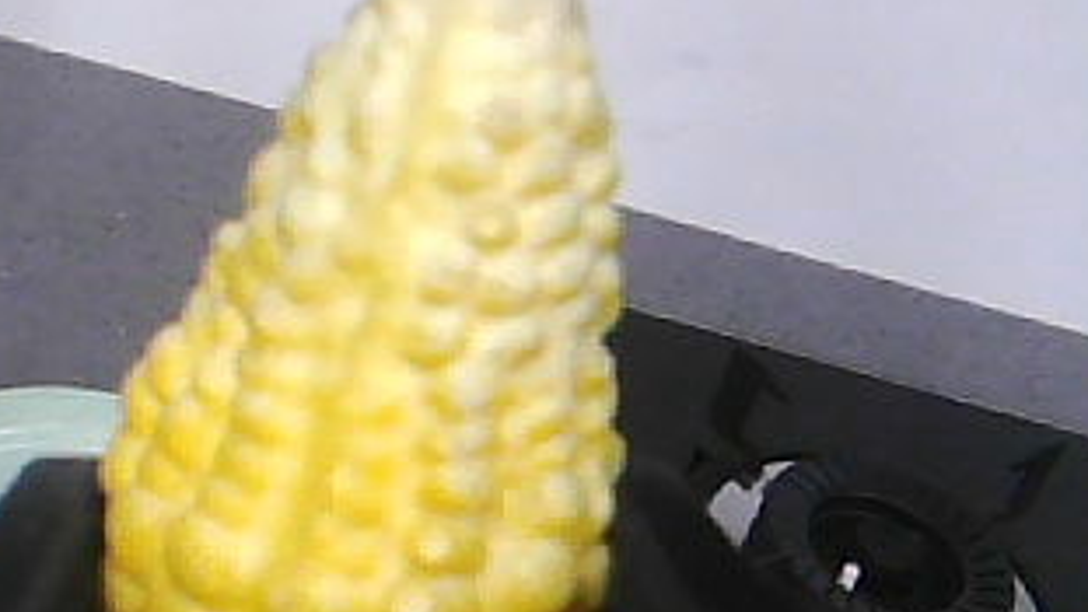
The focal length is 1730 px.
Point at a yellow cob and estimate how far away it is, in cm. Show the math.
Position in the image: (365, 456)
Edge pixels: (107, 481), (606, 507)
Size in the image = √((606 - 107)² + (507 - 481)²) = 500 px
Real size ≈ 3.3 cm
Depth = focal length · real size / size in the image = 1730 · 3.3 / 500 = 11.4 cm
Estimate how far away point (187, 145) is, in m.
0.975
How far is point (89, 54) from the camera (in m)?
1.030
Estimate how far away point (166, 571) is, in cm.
10.7
